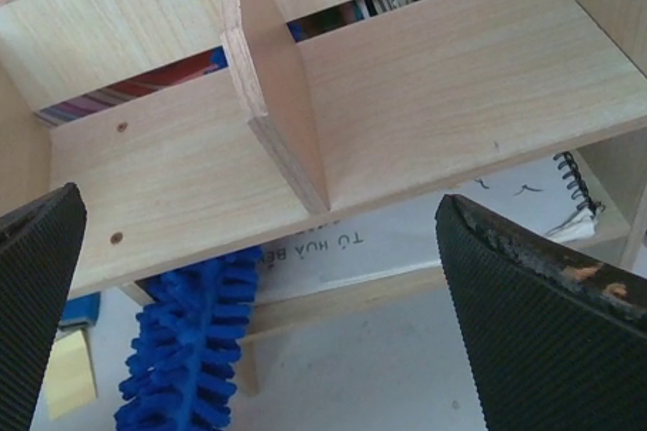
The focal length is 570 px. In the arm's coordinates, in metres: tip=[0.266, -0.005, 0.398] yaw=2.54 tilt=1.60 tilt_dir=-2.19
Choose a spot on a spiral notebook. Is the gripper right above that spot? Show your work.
Spiral notebook: at (542, 194)
Spot straight below the gripper: (362, 382)
Error right in the picture ~ 0.123 m
Error up in the picture ~ 0.146 m
Picture right, in the arm's axes = (cos(yaw), sin(yaw)) = (cos(2.54), sin(2.54)) = (-0.824, 0.566)
Picture up, in the arm's axes = (-sin(yaw), cos(yaw)) = (-0.566, -0.824)
Move = error right * picture right + error up * picture up = 0.123 * (-0.824, 0.566) + 0.146 * (-0.566, -0.824) = (-0.184, -0.051) m
Goal = tip + move = (0.266, -0.005) + (-0.184, -0.051) = (0.082, -0.056) m
Distance to move = sqrt((-0.184)**2 + (-0.051)**2) = 0.191 m
Lined up (within 0.02 m)? 0.191 >= 0.02, so no
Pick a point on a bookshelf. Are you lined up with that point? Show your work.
Bookshelf: at (576, 49)
Spot straight below the gripper: (362, 382)
Error right in the picture ~ 0.146 m
Error up in the picture ~ 0.172 m
Picture right, in the arm's axes = (cos(yaw), sin(yaw)) = (cos(2.54), sin(2.54)) = (-0.824, 0.566)
Picture up, in the arm's axes = (-sin(yaw), cos(yaw)) = (-0.566, -0.824)
Move = error right * picture right + error up * picture up = 0.146 * (-0.824, 0.566) + 0.172 * (-0.566, -0.824) = (-0.218, -0.059) m
Goal = tip + move = (0.266, -0.005) + (-0.218, -0.059) = (0.048, -0.064) m
Distance to move = sqrt((-0.218)**2 + (-0.059)**2) = 0.226 m
Lined up (within 0.02 m)? 0.226 >= 0.02, so no
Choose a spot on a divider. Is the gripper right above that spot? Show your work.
Divider: at (264, 59)
Spot straight below the gripper: (362, 382)
Error right in the picture ~ -0.018 m
Error up in the picture ~ 0.128 m
Picture right, in the arm's axes = (cos(yaw), sin(yaw)) = (cos(2.54), sin(2.54)) = (-0.824, 0.566)
Picture up, in the arm's axes = (-sin(yaw), cos(yaw)) = (-0.566, -0.824)
Move = error right * picture right + error up * picture up = -0.018 * (-0.824, 0.566) + 0.128 * (-0.566, -0.824) = (-0.058, -0.116) m
Goal = tip + move = (0.266, -0.005) + (-0.058, -0.116) = (0.208, -0.121) m
Distance to move = sqrt((-0.058)**2 + (-0.116)**2) = 0.130 m
Lined up (within 0.02 m)? 0.130 >= 0.02, so no
